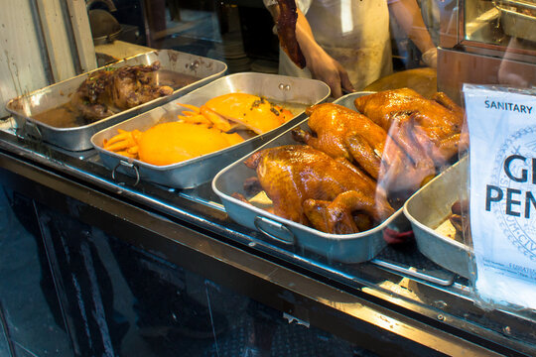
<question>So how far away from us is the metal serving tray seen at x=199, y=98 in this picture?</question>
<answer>1.65 meters</answer>
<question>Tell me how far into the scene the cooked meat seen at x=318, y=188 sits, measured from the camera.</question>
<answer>1.20 meters</answer>
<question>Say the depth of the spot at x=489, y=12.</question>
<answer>1.25 meters</answer>
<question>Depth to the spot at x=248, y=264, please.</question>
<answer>1.21 meters</answer>
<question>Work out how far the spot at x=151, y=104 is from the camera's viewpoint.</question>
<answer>1.59 meters</answer>
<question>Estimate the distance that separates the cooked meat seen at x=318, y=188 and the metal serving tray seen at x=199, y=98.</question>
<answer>0.54 meters</answer>
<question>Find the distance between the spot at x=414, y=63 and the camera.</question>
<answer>1.50 meters</answer>
